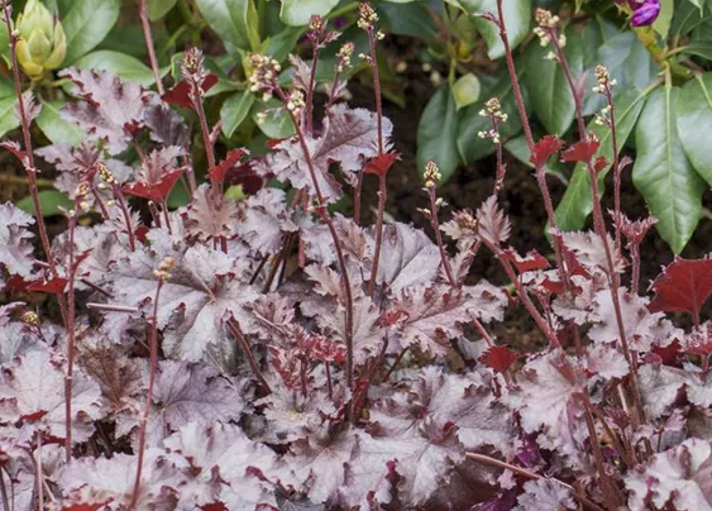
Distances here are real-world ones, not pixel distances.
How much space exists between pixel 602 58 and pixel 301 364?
1.00m

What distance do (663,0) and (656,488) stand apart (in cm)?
117

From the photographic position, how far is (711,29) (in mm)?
2473

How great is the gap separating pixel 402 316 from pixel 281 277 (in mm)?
364

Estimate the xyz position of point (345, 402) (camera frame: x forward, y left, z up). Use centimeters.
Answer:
(181, 1, -20)

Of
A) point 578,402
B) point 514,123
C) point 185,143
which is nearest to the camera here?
point 578,402

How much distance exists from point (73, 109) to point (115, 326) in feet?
1.37

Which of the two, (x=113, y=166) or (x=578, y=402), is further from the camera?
(x=113, y=166)

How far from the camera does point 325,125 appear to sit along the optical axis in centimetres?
196

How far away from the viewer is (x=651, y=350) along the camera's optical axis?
5.80 feet

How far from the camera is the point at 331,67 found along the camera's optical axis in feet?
8.45

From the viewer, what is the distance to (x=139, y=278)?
72.1 inches

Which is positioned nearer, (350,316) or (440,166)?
(350,316)

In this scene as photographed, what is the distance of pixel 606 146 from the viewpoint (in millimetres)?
2405

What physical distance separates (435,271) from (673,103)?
0.67 metres

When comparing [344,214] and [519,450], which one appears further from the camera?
[344,214]

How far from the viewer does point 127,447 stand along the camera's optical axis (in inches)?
78.5

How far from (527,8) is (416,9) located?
488 millimetres

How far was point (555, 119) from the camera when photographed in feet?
8.24

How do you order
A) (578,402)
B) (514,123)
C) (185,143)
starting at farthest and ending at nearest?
1. (514,123)
2. (185,143)
3. (578,402)

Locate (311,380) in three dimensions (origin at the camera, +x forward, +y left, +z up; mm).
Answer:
(1893, 63, -178)

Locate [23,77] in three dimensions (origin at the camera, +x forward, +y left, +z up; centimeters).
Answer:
(267, 67, 36)

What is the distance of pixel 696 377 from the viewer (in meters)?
1.70
